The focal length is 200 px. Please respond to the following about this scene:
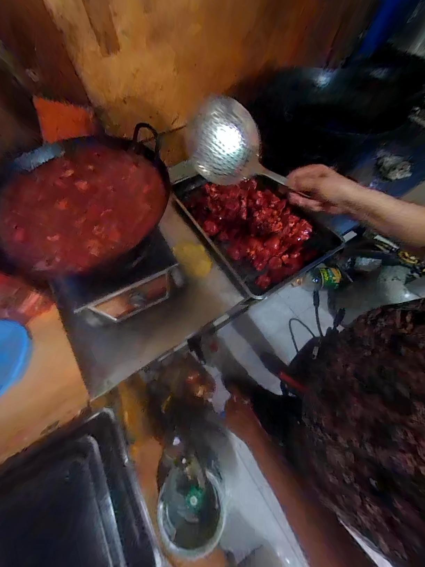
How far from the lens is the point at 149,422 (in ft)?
2.956

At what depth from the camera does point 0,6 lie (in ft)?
1.504

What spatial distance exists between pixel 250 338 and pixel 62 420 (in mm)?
1027

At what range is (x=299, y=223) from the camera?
0.749 meters

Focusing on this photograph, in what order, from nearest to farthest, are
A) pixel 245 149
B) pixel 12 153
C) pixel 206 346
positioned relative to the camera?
1. pixel 245 149
2. pixel 12 153
3. pixel 206 346

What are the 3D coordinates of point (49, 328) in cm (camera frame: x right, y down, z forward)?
(-57.4, 16.0, 70.7)

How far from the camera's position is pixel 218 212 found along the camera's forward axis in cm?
77.5

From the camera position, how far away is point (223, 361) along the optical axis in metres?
1.257

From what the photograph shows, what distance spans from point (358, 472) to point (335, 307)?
145.7 centimetres

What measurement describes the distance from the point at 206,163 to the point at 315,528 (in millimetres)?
656

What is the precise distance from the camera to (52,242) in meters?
0.453

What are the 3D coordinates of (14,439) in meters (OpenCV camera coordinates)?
(-0.604, 0.476, 0.613)

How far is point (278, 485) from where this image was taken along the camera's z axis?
36.5 cm

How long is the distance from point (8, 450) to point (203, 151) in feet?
3.254

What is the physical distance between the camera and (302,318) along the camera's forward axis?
4.832 feet

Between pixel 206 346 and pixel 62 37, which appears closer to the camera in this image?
pixel 62 37

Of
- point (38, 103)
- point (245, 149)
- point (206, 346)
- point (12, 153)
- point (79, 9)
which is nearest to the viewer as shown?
point (245, 149)

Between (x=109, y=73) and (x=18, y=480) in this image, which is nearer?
(x=18, y=480)

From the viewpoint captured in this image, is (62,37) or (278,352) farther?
(278,352)

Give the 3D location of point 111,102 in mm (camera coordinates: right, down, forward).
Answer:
(-337, -605, 670)

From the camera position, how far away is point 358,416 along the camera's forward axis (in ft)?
0.703

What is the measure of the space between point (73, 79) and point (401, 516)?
1.067 m

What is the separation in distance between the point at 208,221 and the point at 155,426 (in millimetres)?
921
